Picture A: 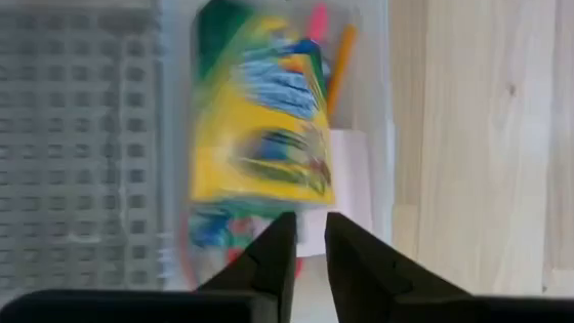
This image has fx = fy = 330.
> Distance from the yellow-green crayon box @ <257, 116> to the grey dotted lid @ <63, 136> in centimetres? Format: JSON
{"value_cm": 13.5}
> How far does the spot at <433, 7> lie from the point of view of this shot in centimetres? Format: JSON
{"value_cm": 23.8}
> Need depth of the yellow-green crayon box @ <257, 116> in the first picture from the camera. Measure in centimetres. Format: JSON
{"value_cm": 17.5}
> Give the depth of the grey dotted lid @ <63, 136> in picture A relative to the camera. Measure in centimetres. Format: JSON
{"value_cm": 21.2}
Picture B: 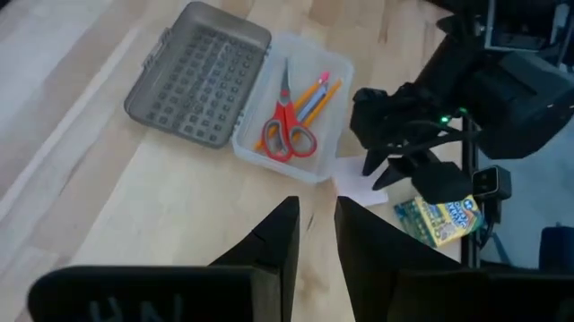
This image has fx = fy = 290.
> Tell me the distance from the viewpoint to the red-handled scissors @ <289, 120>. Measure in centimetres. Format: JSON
{"value_cm": 42.9}
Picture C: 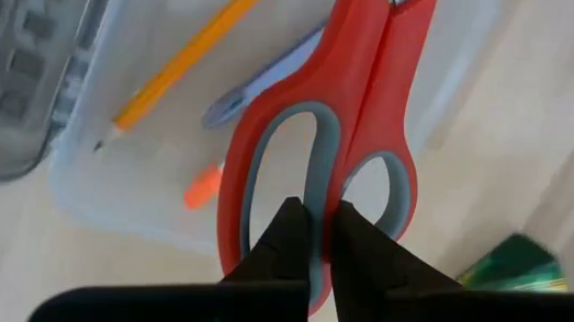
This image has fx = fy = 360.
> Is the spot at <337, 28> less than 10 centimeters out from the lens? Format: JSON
{"value": true}
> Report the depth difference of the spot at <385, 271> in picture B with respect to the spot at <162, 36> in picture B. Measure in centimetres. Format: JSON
{"value_cm": -34.5}
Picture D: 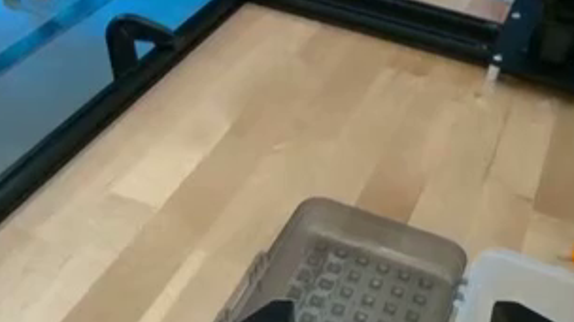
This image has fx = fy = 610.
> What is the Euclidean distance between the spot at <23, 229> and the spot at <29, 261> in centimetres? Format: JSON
{"value_cm": 3.5}
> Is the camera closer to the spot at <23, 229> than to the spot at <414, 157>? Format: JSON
{"value": true}
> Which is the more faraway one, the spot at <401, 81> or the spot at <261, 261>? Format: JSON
{"value": "spot at <401, 81>"}
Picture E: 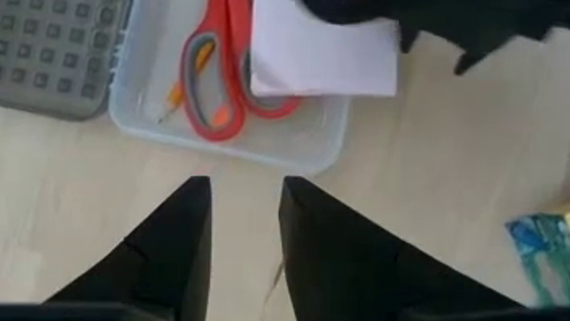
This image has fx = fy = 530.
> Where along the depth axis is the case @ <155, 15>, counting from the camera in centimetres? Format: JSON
{"value_cm": 33.1}
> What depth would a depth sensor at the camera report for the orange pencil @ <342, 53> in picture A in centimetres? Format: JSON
{"value_cm": 23.0}
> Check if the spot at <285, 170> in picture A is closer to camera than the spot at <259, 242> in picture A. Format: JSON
{"value": false}
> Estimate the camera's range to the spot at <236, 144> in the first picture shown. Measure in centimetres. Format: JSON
{"value_cm": 17.4}
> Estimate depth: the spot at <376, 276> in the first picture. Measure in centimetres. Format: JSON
{"value_cm": 6.3}
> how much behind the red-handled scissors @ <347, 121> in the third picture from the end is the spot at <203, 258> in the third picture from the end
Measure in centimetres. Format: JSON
{"value_cm": 10.0}
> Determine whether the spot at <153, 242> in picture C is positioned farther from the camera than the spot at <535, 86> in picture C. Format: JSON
{"value": false}
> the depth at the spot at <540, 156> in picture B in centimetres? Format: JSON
{"value_cm": 172.3}
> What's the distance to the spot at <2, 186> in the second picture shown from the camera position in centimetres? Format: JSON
{"value_cm": 31.2}
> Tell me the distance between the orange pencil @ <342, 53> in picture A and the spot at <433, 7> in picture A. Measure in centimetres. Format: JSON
{"value_cm": 7.5}
